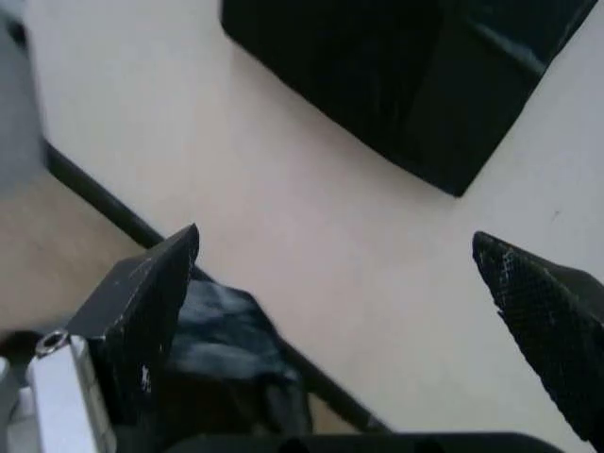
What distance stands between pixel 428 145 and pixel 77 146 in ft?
2.132

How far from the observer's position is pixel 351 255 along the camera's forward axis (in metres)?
0.434

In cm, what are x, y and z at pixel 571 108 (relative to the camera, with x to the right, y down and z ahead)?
(24.6, -8.2, 27.1)

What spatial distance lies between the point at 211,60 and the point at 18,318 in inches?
17.79

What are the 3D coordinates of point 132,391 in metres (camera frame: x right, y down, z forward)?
(-0.041, 0.030, 0.076)

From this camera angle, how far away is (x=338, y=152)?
0.384m

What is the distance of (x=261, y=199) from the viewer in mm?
467

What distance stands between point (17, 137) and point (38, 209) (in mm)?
184

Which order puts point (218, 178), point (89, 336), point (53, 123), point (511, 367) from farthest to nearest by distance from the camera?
point (53, 123)
point (218, 178)
point (511, 367)
point (89, 336)

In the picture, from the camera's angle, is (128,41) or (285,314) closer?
(128,41)

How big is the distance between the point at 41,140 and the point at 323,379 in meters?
0.755

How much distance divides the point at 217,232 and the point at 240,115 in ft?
0.594

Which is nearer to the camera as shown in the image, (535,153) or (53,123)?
(535,153)

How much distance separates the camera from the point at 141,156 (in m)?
0.545

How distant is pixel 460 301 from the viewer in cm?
38.9

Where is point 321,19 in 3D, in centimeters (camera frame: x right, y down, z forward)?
(2.3, -15.1, 29.3)

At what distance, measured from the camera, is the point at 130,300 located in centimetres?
7.7

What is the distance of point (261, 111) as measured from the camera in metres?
0.408

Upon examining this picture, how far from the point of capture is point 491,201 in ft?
1.079

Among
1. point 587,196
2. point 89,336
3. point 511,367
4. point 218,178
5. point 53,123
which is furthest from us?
point 53,123

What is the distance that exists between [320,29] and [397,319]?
0.309 metres

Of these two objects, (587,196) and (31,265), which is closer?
(587,196)

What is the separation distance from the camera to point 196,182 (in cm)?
51.4
